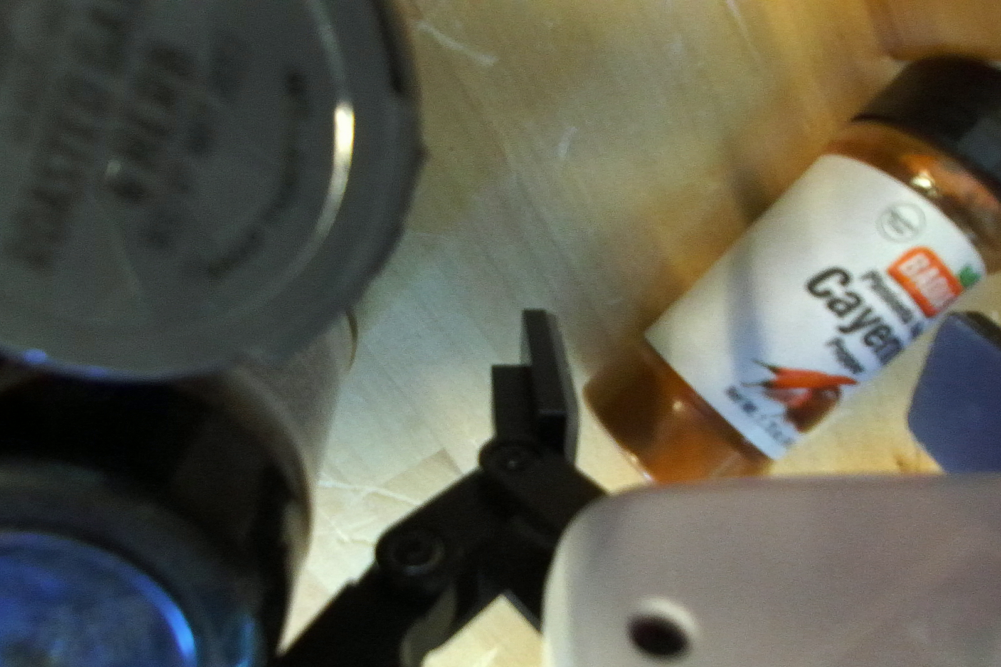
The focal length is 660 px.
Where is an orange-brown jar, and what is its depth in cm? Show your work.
Location: (954, 168)
Endpoints: (772, 206), (906, 344)
Span in the image = √((906 - 772)² + (344 - 206)²) = 192 px
True span ≈ 4.1 cm
Distance from the camera = focal length · true span / span in the image = 660 · 4.1 / 192 = 14.1 cm
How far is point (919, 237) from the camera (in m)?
0.133
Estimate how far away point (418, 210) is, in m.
0.163
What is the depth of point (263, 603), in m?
0.067
